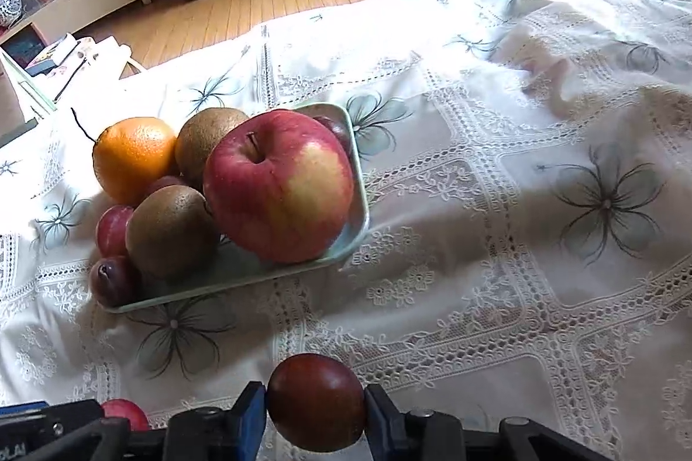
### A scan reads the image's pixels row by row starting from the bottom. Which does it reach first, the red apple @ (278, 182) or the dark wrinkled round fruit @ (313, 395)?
the dark wrinkled round fruit

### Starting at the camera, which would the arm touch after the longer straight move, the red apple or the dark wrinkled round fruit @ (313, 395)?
the red apple

